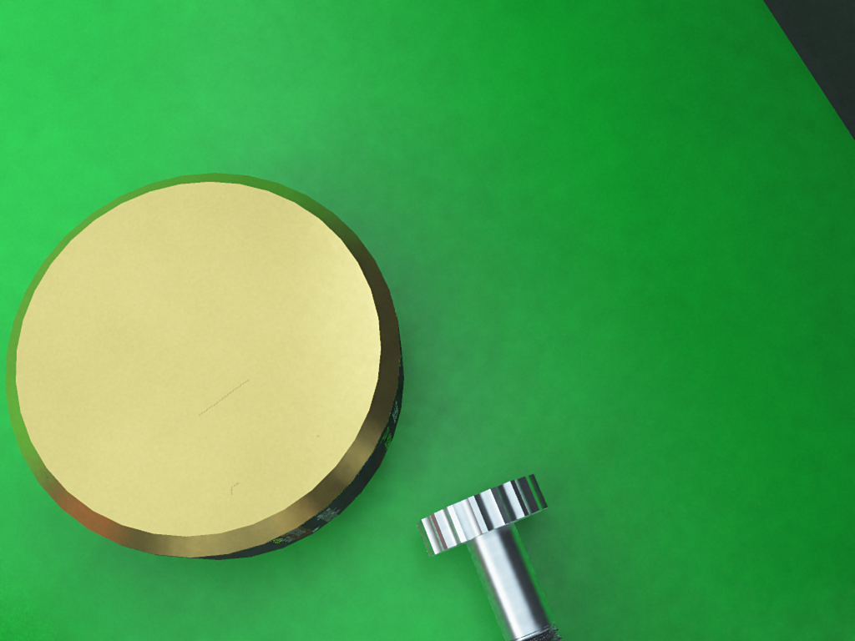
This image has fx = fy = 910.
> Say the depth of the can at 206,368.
approximately 192 mm
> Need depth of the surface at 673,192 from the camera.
approximately 240 mm
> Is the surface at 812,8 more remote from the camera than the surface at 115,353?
yes
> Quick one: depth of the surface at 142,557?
approximately 216 mm
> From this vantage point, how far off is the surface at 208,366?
approximately 192 mm
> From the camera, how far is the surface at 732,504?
approximately 219 mm
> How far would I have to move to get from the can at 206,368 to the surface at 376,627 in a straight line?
approximately 73 mm
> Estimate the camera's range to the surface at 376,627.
approximately 211 mm
